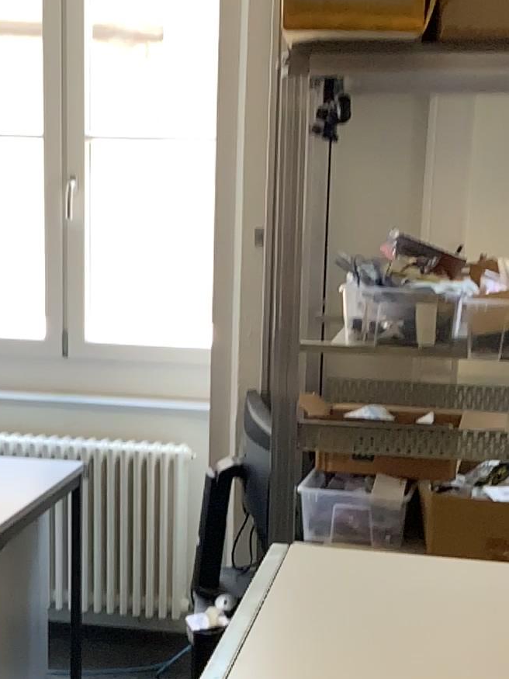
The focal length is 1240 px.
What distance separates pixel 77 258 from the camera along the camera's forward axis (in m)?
4.47

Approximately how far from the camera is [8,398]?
175 inches

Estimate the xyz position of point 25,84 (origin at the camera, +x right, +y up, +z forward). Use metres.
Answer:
(-0.80, 0.89, 4.35)

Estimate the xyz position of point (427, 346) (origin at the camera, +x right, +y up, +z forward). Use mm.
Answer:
(401, -17, 2906)

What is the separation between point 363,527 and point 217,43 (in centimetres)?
161

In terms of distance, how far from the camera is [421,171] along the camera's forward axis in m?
3.62

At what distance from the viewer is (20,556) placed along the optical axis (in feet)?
11.4

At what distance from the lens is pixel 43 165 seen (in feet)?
14.2

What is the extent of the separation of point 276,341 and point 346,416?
392mm

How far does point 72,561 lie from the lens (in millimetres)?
4201

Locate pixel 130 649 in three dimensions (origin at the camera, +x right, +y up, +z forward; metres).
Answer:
(-0.42, -1.04, 4.12)

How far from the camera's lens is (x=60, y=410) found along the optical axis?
4.40 meters

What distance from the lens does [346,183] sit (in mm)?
3592

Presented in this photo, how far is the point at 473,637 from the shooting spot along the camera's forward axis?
4.52 feet
